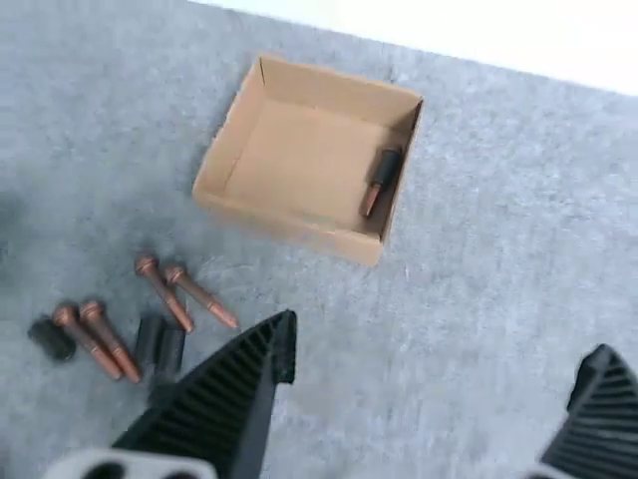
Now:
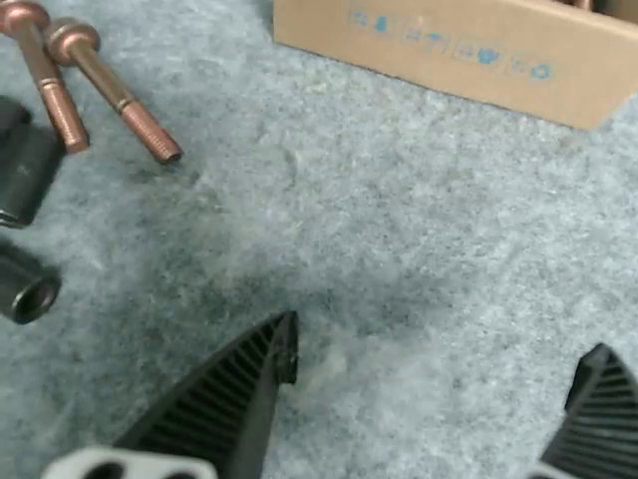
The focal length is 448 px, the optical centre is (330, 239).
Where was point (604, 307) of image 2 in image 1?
[459, 367]
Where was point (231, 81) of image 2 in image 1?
[257, 276]
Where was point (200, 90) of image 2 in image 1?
[242, 285]
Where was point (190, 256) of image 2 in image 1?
hidden
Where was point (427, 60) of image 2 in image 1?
[354, 250]
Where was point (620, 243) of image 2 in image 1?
[467, 330]
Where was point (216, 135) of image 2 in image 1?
[255, 309]
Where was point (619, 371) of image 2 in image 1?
on the gripper
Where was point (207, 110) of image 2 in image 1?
[248, 295]
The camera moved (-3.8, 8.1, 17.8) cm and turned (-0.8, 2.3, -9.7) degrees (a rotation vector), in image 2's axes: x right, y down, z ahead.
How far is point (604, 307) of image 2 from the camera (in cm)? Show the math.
Match in image 1: (459, 367)
Lens distortion: small
Corrected for the turn = (459, 367) rotated by (0.8, -2.3, 9.7) degrees = (417, 377)
Parallax in x = 417 - 604 = -187 px
Pixels from centre = 417 - 330 = 87 px
Depth = (focal length * move right - pixels from centre * move ahead) / parallax = (448 * (-3.8) - 87 * 17.8) / (-187) = (-1702.4 - 1548.6) / (-187) = -3251 / (-187) = 17.4 cm
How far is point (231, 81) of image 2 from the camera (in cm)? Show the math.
Match in image 1: (257, 276)
Lens distortion: small
Corrected for the turn = (257, 276) rotated by (0.8, -2.3, 9.7) degrees = (234, 256)
Parallax in y = 256 - 81 = 175 px
Pixels from centre = 256 - 239 = 17 px
Depth = (focal length * move down - pixels from centre * move ahead) / parallax = (448 * 8.1 - 17 * 17.8) / 175 = (3628.8 - 302.6) / 175 = 3326.2 / 175 = 19.0 cm
